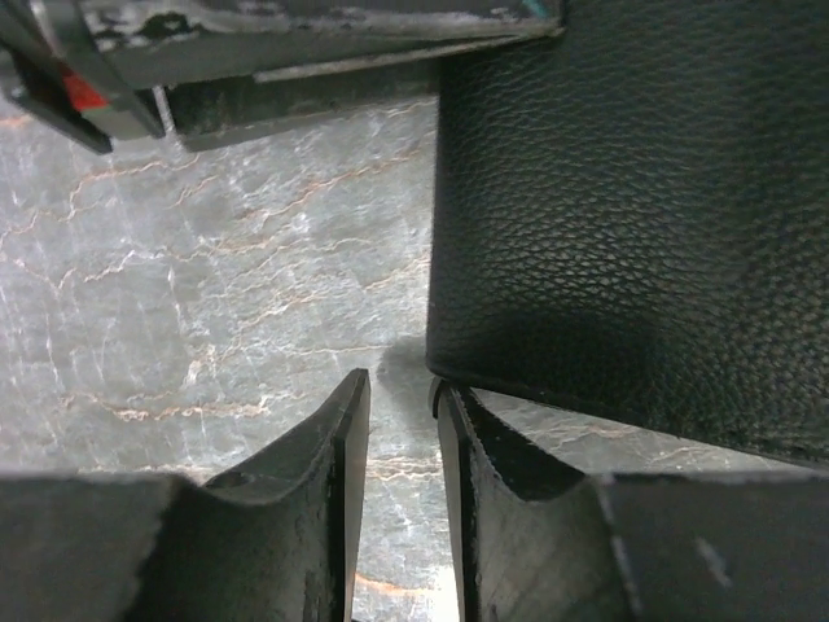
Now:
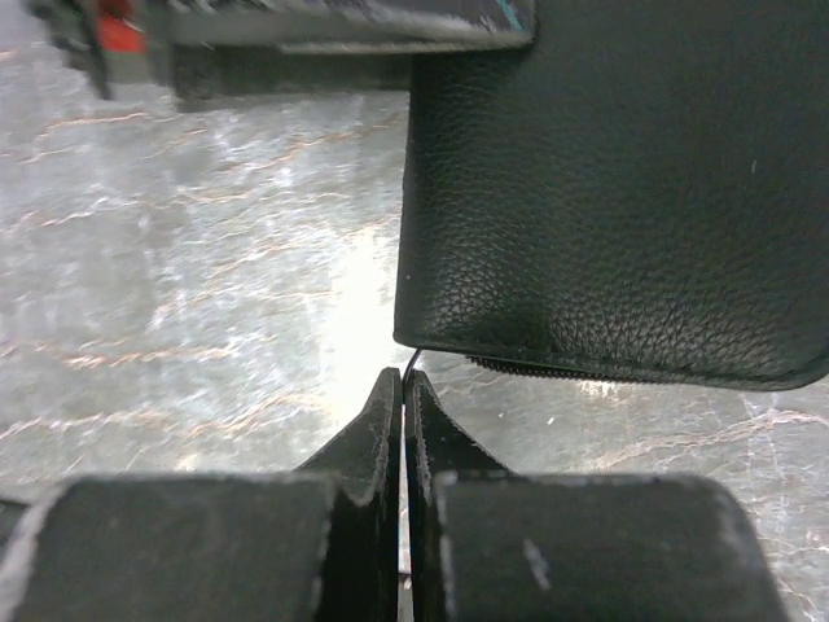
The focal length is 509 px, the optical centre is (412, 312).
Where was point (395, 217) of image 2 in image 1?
[424, 263]
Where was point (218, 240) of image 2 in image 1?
[241, 293]
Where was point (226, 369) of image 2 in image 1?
[260, 427]
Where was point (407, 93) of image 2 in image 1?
[430, 117]
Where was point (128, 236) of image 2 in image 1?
[158, 290]
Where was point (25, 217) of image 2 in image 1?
[68, 273]
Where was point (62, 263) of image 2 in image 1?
[104, 318]
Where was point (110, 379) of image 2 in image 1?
[156, 432]
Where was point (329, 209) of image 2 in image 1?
[351, 256]
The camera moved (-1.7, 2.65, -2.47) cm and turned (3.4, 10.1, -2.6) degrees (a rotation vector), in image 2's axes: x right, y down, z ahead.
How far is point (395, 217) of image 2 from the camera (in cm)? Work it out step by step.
In image 1: (424, 263)
Lens distortion: small
Without the rotation = (424, 263) rotated by (-3.4, -10.1, 2.6) degrees = (335, 292)
Parallax in y = 292 − 217 = 75 px
Pixels from centre = 292 − 312 = -20 px
Depth = (focal length × move down − pixels from centre × move ahead) ÷ parallax = (509 × 2.65 − (-20) × (-2.47)) ÷ 75 = (1348.85 − 49.4) ÷ 75 = 1299.45 ÷ 75 = 17.3 cm
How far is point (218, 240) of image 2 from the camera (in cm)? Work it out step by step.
In image 1: (241, 293)
Lens distortion: small
Without the rotation = (241, 293) rotated by (-3.4, -10.1, 2.6) degrees = (134, 312)
Parallax in x = 134 − 218 = -84 px
Pixels from centre = 134 − 412 = -278 px
Depth = (focal length × move right − pixels from centre × move ahead) ÷ parallax = (509 × (-1.7) − (-278) × (-2.47)) ÷ (-84) = (-865.3 − 686.66) ÷ (-84) = -1551.96 ÷ (-84) = 18.5 cm
